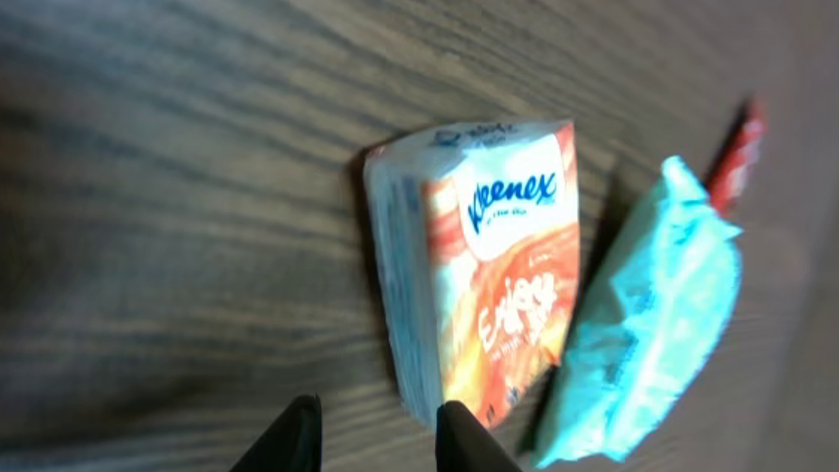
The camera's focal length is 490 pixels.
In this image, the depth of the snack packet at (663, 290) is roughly 18 cm.
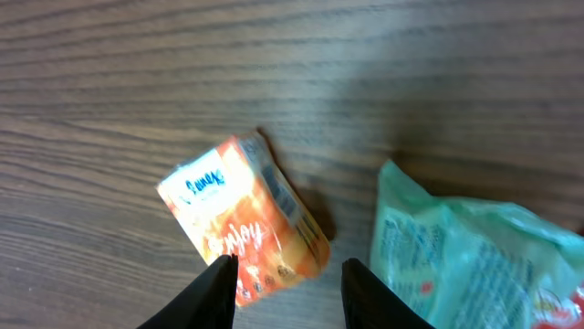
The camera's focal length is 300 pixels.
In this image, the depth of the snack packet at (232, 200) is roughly 12 cm.
